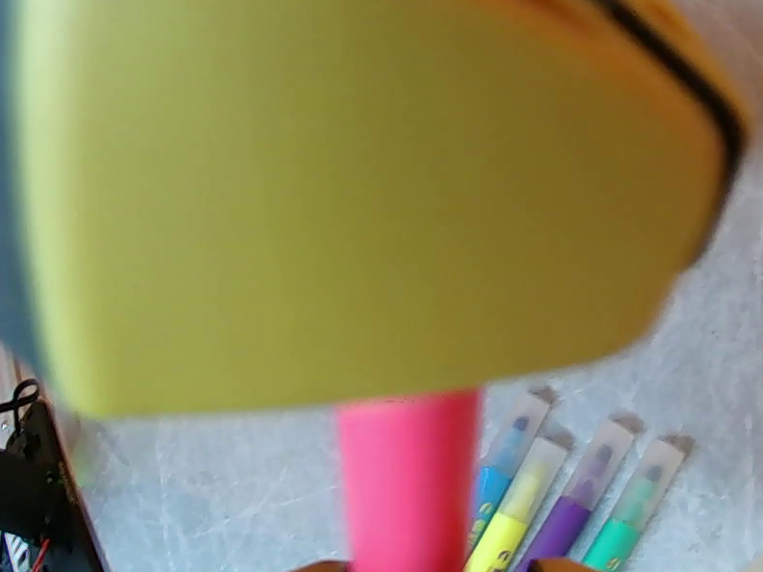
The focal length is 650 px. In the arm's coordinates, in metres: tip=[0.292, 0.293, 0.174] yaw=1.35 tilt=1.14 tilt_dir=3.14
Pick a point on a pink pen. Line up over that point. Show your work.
Pink pen: pixel (407, 452)
Going straight down, the gripper lands at: (440, 569)
Offset right in the image ≈ 0.014 m, ignoring height (the point only appears left of the landing spot because of the viewpoint)
Offset up in the image ≈ 0.007 m
Image right, in the arm's axes = (cos(yaw), sin(yaw)) = (cos(1.35), sin(1.35)) = (0.219, 0.976)
Image up, in the arm's axes = (-sin(yaw), cos(yaw)) = (-0.976, 0.219)
Move = offset right · image right + offset up · image up = 0.014 · (0.219, 0.976) + 0.007 · (-0.976, 0.219) = (-0.004, 0.015) m
New position = tip + move = (0.292, 0.293) + (-0.004, 0.015) = (0.288, 0.308) m
Length of the move = √((-0.004)² + 0.015²) = 0.016 m
Already lined up (within 0.02 m)? 0.016 < 0.02, so yes
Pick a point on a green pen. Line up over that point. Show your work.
Green pen: pixel (646, 486)
Going straight down, the gripper lands at: (440, 569)
Offset right in the image ≈ 0.018 m
Offset up in the image ≈ 0.044 m
Image right, in the arm's axes = (cos(yaw), sin(yaw)) = (cos(1.35), sin(1.35)) = (0.219, 0.976)
Image up, in the arm's axes = (-sin(yaw), cos(yaw)) = (-0.976, 0.219)
Move = offset right · image right + offset up · image up = 0.018 · (0.219, 0.976) + 0.044 · (-0.976, 0.219) = (-0.039, 0.027) m
New position = tip + move = (0.292, 0.293) + (-0.039, 0.027) = (0.253, 0.320) m
Length of the move = √((-0.039)² + 0.027²) = 0.047 m
Already lined up (within 0.02 m)? 0.047 ≥ 0.02, so no
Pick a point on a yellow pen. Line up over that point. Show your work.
Yellow pen: pixel (492, 555)
Going straight down, the gripper lands at: (440, 569)
Offset right in the image ≈ -0.046 m, ignoring height (the point only appears right of the landing spot because of the viewpoint)
Offset up in the image ≈ 0.024 m
Image right, in the arm's axes = (cos(yaw), sin(yaw)) = (cos(1.35), sin(1.35)) = (0.219, 0.976)
Image up, in the arm's axes = (-sin(yaw), cos(yaw)) = (-0.976, 0.219)
Move = offset right · image right + offset up · image up = -0.046 · (0.219, 0.976) + 0.024 · (-0.976, 0.219) = (-0.033, -0.040) m
New position = tip + move = (0.292, 0.293) + (-0.033, -0.040) = (0.259, 0.253) m
Length of the move = √((-0.033)² + (-0.040)²) = 0.052 m
Already lined up (within 0.02 m)? 0.052 ≥ 0.02, so no
